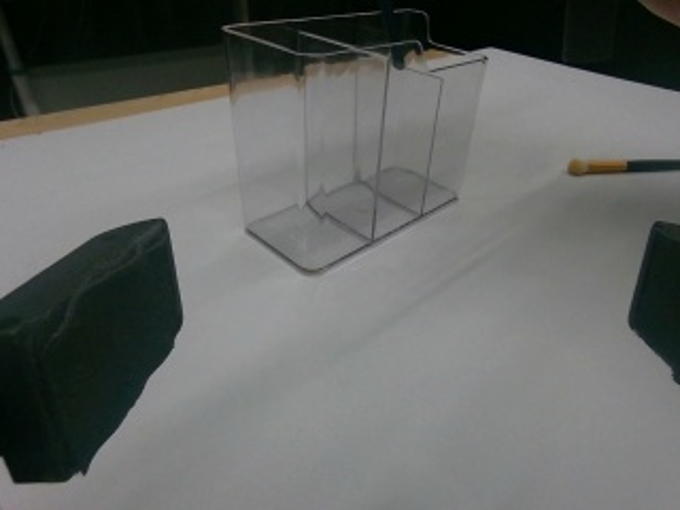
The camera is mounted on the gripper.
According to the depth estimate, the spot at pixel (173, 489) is one hundred forty millimetres from the camera.
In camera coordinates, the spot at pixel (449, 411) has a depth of one hundred sixty-three millimetres.
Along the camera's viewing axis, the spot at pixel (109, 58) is one thousand five hundred five millimetres out.
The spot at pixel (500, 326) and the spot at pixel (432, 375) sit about forty-five millimetres from each other.
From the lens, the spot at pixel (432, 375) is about one hundred seventy-six millimetres away.
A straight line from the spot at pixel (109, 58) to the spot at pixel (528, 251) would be one thousand six hundred twenty-seven millimetres long.
